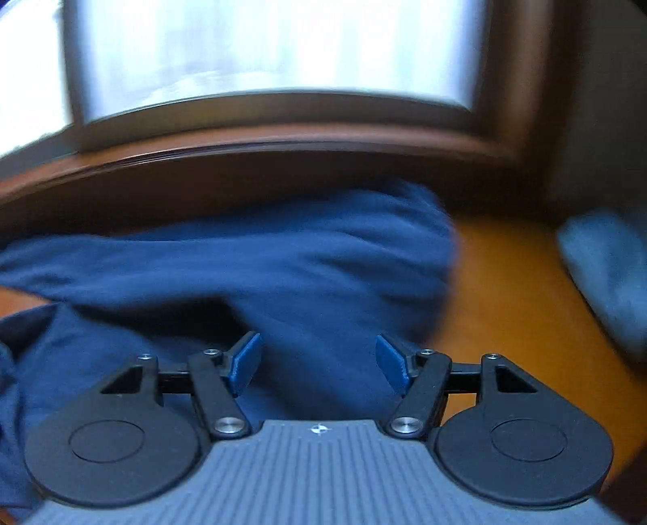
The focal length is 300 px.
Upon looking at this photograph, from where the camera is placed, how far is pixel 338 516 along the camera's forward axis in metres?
0.038

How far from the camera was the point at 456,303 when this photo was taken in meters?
0.253

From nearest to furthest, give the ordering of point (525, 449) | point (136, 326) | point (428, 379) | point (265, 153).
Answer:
point (525, 449)
point (428, 379)
point (136, 326)
point (265, 153)

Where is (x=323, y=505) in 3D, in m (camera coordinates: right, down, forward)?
(-0.001, 0.038, 0.040)

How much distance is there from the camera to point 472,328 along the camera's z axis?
0.760 ft

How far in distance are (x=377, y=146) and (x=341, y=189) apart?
6.4cm

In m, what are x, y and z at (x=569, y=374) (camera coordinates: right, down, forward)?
(0.210, 0.085, 0.190)

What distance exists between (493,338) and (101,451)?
26.1 cm

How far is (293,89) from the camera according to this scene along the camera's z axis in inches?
13.81

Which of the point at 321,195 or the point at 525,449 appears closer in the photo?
the point at 525,449

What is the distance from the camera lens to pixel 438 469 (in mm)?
47

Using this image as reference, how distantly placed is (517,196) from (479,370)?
1.242 ft

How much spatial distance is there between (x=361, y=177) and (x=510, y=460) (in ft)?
1.032

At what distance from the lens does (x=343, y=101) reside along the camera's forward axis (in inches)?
14.20

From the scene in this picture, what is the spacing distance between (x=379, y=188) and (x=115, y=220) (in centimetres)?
33.6

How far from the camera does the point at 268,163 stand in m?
0.302

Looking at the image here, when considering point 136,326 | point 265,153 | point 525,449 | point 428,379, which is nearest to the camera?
point 525,449

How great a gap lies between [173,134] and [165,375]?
38.9cm

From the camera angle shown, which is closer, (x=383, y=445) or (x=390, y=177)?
(x=383, y=445)

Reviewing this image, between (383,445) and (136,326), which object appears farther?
(136,326)

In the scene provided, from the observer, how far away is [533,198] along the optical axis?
0.363 meters

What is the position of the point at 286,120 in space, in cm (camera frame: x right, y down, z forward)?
(-5.8, -21.3, 36.5)

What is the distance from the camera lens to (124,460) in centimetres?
4.2
